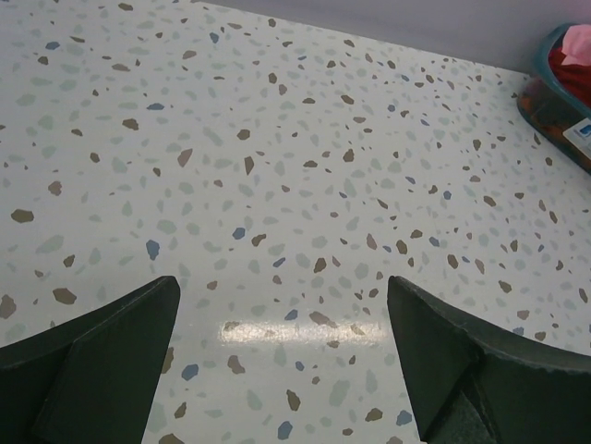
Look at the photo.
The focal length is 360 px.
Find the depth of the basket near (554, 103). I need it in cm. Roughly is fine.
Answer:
57
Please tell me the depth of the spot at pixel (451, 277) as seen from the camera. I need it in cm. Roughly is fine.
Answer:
44
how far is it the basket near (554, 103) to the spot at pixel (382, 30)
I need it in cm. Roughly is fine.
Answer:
30
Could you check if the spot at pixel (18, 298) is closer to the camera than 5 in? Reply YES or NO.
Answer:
NO.
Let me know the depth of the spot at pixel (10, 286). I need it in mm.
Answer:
313
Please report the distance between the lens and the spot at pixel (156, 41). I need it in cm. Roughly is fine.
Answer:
48
